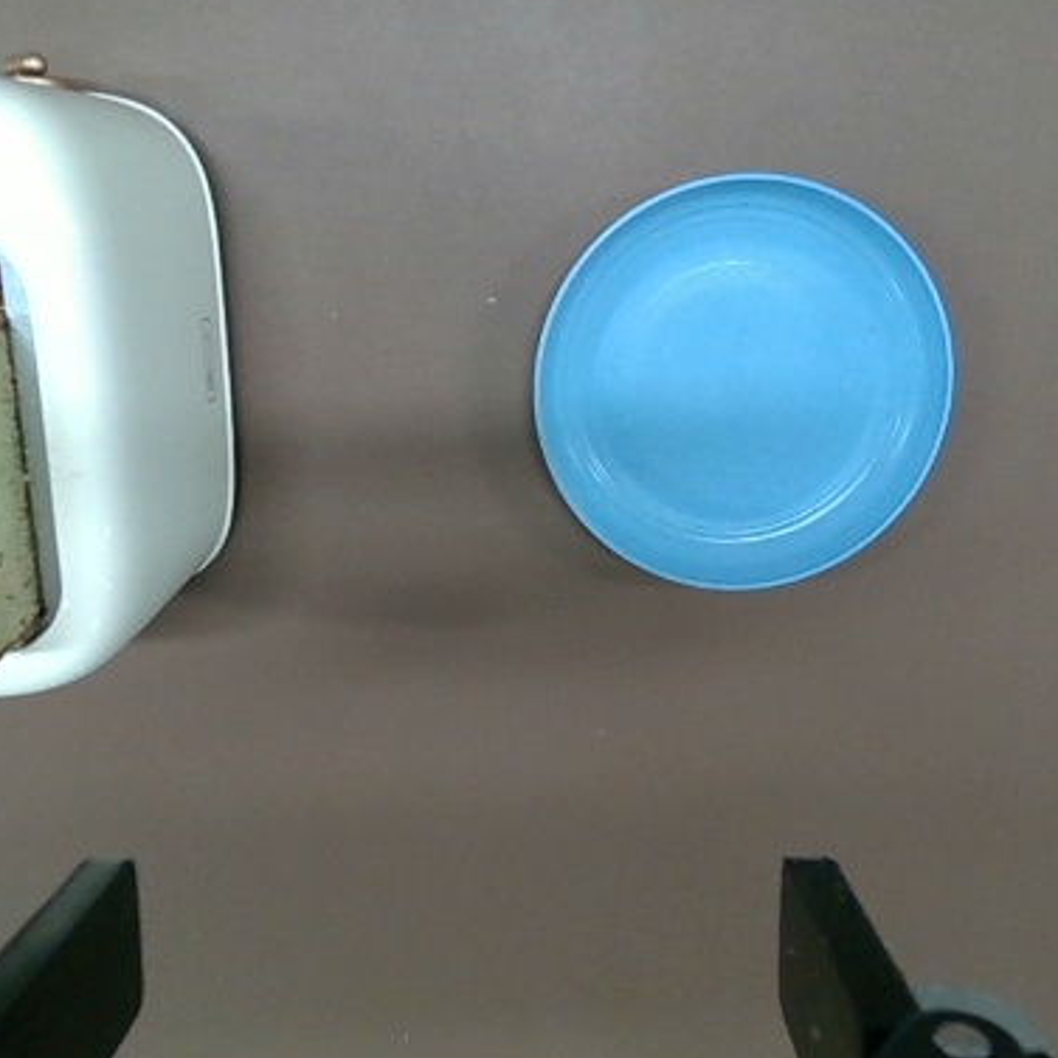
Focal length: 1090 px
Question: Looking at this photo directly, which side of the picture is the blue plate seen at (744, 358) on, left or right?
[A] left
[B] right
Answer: [B]

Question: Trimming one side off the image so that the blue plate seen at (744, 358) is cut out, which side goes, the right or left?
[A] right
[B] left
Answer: [A]

